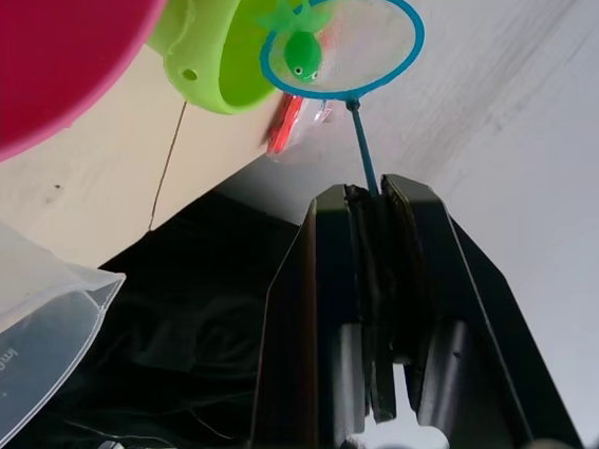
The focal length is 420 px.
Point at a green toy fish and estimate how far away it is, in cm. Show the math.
Pixel: (302, 48)
Opposite edges: (273, 13), (322, 54)
Size in the image = sqrt((322 - 273)^2 + (54 - 13)^2) = 64 px
Physical size ≈ 2.9 cm
Depth = focal length * physical size / size in the image = 420 * 2.9 / 64 = 19.0 cm
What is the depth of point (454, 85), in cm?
69.3
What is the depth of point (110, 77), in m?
0.117
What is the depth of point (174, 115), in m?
0.324
